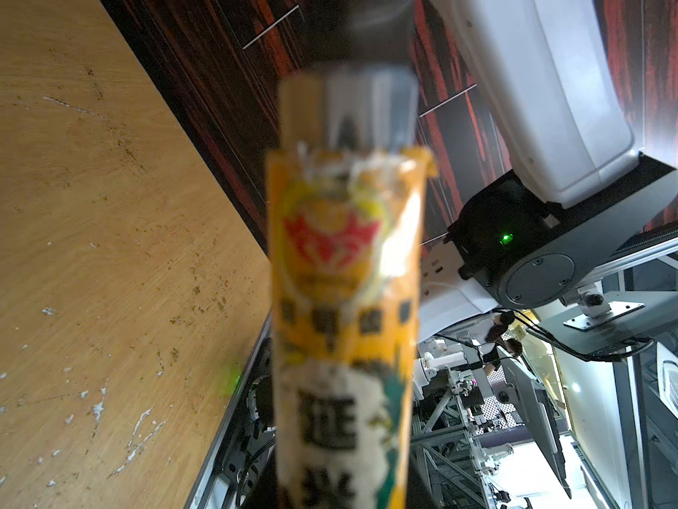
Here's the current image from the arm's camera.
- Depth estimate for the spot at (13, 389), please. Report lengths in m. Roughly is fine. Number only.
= 0.20
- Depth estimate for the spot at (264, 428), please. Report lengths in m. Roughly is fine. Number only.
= 0.08
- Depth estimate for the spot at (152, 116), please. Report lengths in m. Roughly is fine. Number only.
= 0.43
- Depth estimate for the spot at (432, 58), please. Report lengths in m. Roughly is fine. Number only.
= 0.47
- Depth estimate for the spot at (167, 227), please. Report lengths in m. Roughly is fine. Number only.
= 0.38
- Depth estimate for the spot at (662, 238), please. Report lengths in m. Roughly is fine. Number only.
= 0.58
